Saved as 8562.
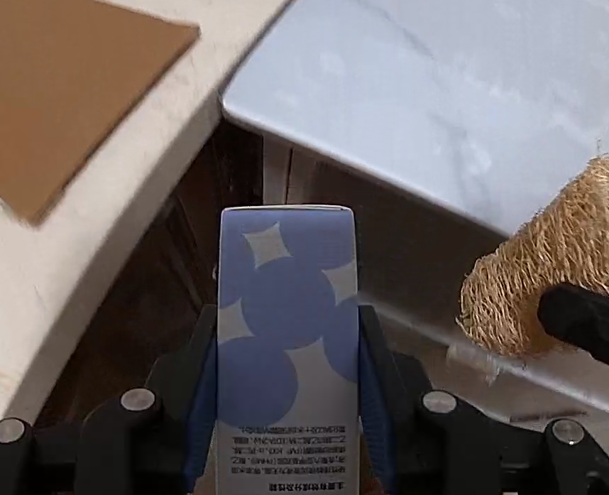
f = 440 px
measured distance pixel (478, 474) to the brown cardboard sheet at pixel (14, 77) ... 12.4 inches
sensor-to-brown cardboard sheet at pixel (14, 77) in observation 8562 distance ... 9.0 inches
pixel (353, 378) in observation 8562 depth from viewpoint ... 3.8 inches
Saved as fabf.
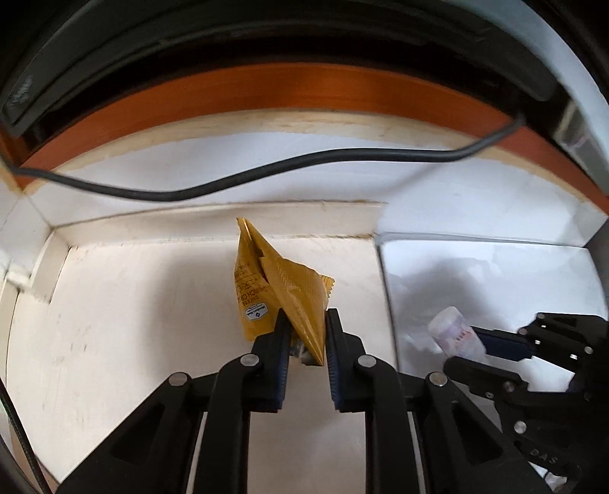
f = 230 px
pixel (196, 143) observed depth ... 4.6 inches
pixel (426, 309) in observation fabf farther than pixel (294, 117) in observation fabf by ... 2.1 inches
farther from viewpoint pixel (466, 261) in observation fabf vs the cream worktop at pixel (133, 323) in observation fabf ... Pixel (466, 261) in observation fabf
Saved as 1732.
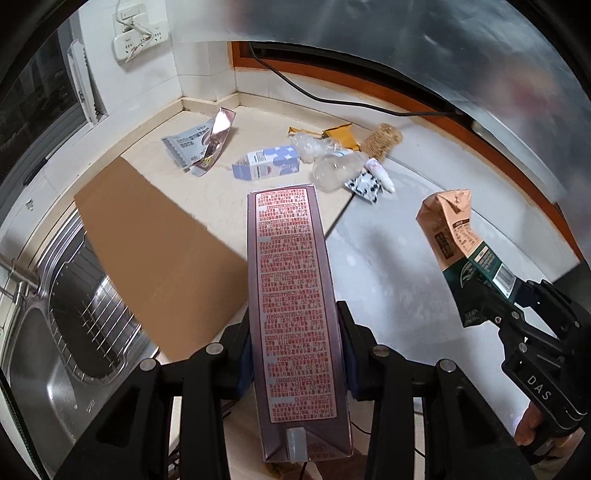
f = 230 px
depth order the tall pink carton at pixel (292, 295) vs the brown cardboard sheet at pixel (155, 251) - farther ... The brown cardboard sheet
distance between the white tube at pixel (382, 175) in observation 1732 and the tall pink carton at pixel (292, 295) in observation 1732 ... 12.9 inches
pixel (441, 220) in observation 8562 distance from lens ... 9.3 inches
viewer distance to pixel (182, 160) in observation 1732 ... 13.8 inches
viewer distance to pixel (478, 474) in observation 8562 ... 2.3 inches
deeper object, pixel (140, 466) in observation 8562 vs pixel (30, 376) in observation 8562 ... Pixel (30, 376) in observation 8562
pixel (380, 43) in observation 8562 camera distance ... 10.7 inches
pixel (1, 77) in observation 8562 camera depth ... 9.0 inches
